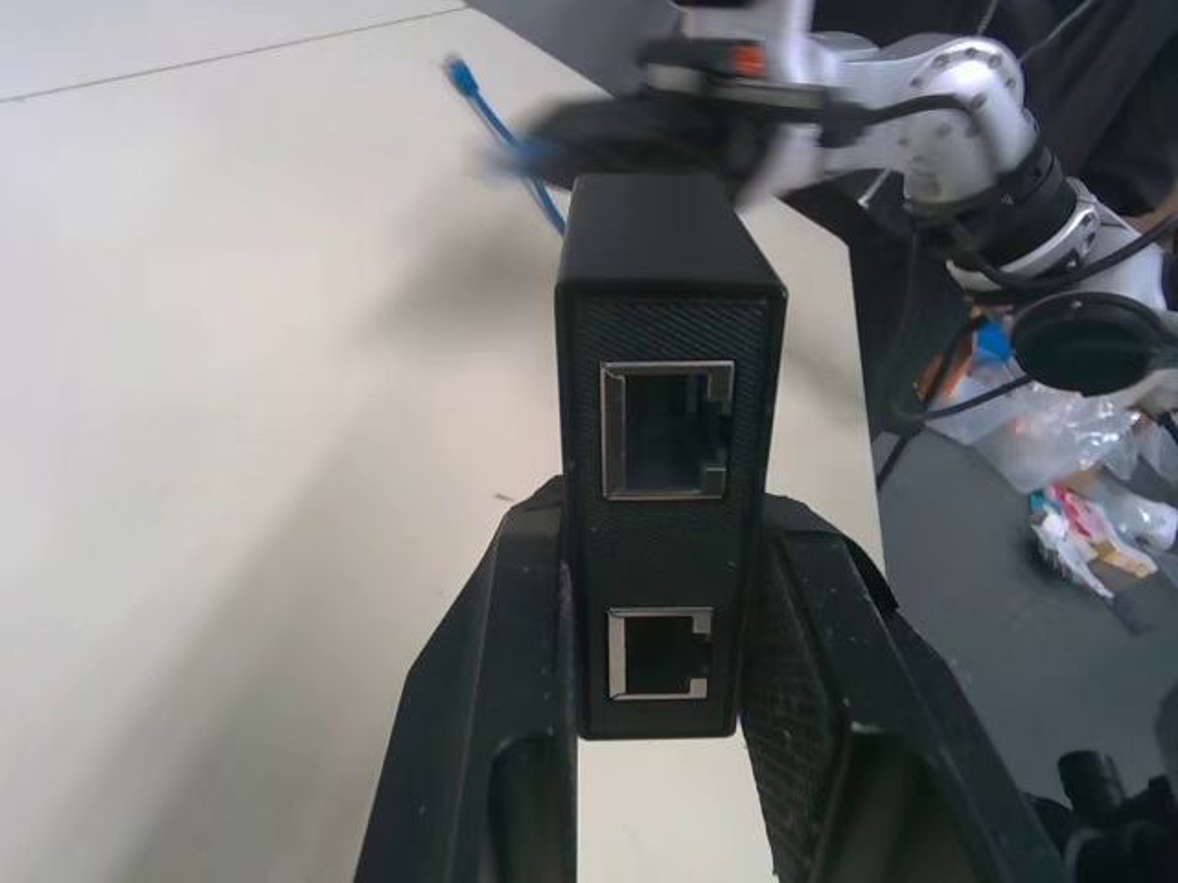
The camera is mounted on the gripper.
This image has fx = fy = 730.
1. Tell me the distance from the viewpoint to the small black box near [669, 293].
About 6.6 cm
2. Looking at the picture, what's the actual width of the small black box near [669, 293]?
About 2.0 cm
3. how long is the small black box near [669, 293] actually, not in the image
About 7.4 cm
